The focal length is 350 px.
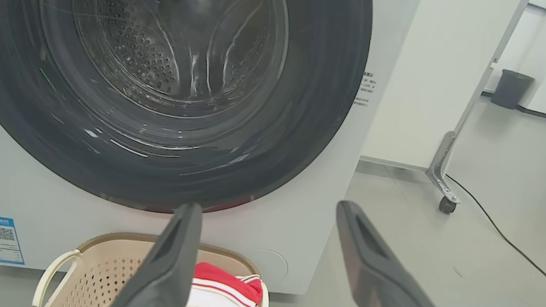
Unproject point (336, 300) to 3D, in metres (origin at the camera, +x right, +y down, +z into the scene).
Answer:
(0.122, 0.284, 0.654)

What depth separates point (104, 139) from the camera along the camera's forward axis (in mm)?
418

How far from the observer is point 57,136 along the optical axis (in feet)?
1.321

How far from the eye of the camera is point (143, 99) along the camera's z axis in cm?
44.0

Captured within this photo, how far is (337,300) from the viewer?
655 mm

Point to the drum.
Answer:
(177, 31)

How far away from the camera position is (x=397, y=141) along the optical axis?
108.0 cm

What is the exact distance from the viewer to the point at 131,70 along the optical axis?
0.432 m

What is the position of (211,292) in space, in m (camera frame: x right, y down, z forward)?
(-0.079, 0.180, 0.434)

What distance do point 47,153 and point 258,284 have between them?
311 millimetres

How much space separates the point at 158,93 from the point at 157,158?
0.084 metres

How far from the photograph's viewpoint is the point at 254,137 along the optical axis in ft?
1.396

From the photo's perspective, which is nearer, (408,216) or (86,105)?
(86,105)

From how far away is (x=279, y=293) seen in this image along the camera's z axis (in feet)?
2.041

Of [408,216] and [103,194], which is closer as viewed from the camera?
[103,194]

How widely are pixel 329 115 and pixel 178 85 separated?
19.4 cm

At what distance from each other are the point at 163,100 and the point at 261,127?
0.435 feet
